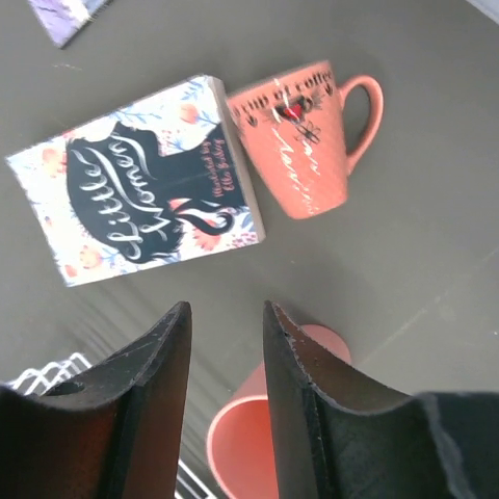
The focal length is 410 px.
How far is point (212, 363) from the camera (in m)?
0.380
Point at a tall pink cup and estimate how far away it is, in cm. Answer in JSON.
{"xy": [240, 447], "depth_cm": 26.1}
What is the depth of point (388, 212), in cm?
29.7
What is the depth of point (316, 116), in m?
0.241
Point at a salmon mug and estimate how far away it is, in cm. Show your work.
Location: (289, 116)
Opposite edges: (292, 70), (348, 197)
Span in the image = √((348 - 292)² + (197 - 70)²) = 139 px
Physical span ≈ 8.9 cm
Depth = focal length · physical span / span in the image = 410 · 8.9 / 139 = 26.3 cm
